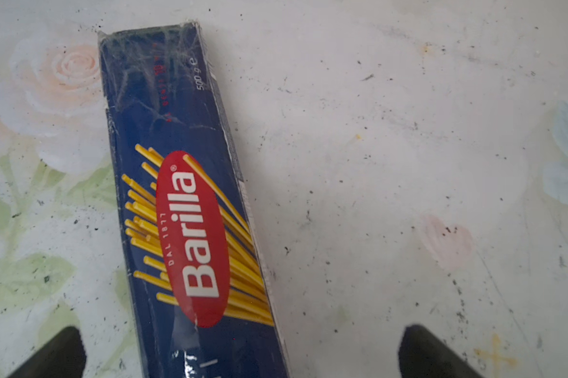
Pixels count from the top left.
From the jaws, how far left or right is the probably stiff Barilla box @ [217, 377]? A rough figure will do.
Answer:
1 cm to the left
need the TCP aimed at the probably stiff Barilla box, camera frame up or down?
Answer:
down
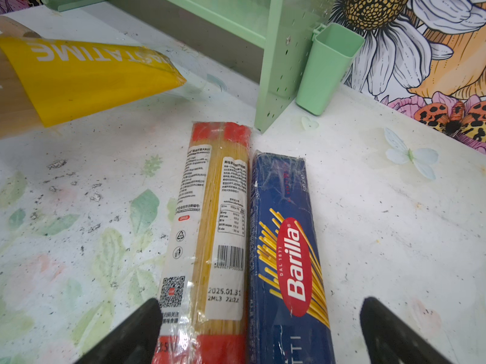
From the jaws, how far left or right is the yellow bag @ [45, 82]? A rough figure will do.
Answer:
17 cm to the left
need the TCP aimed at the yellow bag, camera frame up or down?
Answer:
up
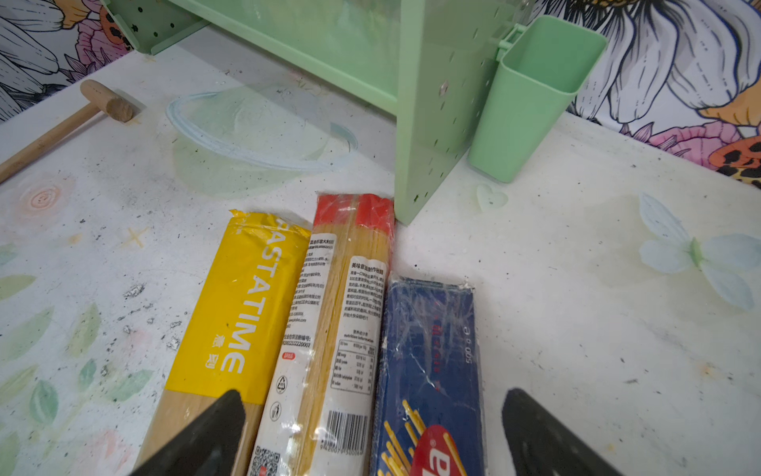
From the jaws, how far left or right is the Barilla box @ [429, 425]? A rough figure will do.
Answer:
4 cm to the right
need the TCP aimed at the Barilla box, camera frame up or down?
Answer:
down
